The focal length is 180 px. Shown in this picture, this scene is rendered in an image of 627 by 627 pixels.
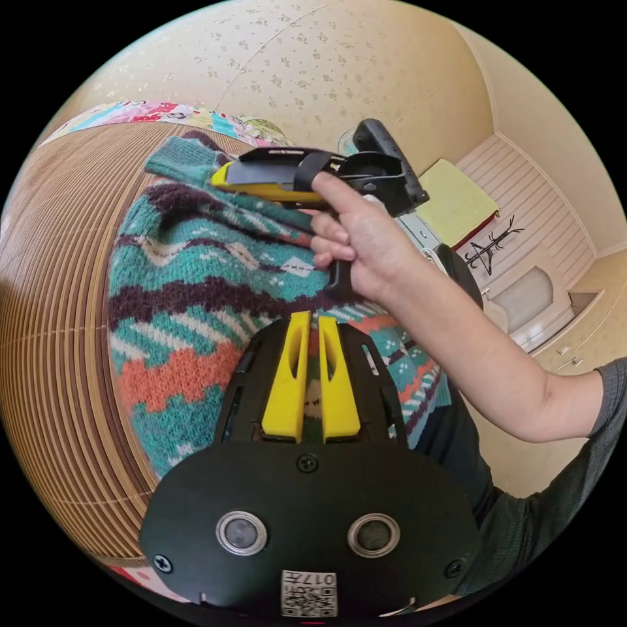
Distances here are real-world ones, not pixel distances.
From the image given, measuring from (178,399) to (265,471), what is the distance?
0.238ft

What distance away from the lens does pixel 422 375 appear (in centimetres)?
27.0

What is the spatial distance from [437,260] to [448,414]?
68.4 cm

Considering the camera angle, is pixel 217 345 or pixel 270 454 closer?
pixel 270 454

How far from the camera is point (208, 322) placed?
4.29 inches

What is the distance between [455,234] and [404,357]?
2578 mm

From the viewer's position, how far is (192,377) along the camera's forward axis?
0.298 feet

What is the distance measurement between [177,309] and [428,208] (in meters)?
2.934

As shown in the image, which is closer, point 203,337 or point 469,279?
point 203,337

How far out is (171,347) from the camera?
90 millimetres

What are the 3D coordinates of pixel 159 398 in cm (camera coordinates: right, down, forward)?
(-8.9, 4.4, 7.5)

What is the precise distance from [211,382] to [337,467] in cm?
8.8

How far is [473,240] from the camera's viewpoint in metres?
1.853

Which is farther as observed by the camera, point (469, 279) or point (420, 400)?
point (469, 279)

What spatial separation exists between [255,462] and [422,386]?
0.933 feet

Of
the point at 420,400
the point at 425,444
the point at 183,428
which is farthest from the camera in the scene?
the point at 425,444

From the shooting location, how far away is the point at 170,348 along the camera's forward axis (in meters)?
0.090

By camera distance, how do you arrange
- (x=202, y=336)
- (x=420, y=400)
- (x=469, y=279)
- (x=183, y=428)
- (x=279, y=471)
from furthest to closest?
(x=469, y=279) → (x=420, y=400) → (x=202, y=336) → (x=183, y=428) → (x=279, y=471)

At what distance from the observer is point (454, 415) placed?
384 millimetres

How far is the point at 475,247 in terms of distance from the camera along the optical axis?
1.840 meters

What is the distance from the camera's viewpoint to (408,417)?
20.4cm

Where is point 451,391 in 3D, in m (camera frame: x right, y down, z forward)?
(0.388, 0.205, 0.424)

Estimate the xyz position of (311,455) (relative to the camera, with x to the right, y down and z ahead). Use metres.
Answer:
(-0.002, 0.042, 0.048)
